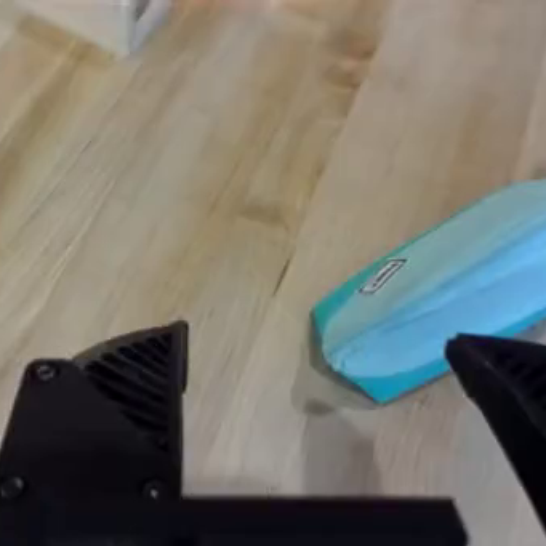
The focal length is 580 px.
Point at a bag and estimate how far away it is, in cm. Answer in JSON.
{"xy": [482, 279], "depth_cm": 31.3}
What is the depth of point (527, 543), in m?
0.34
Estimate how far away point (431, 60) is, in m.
0.50
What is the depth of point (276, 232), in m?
0.42
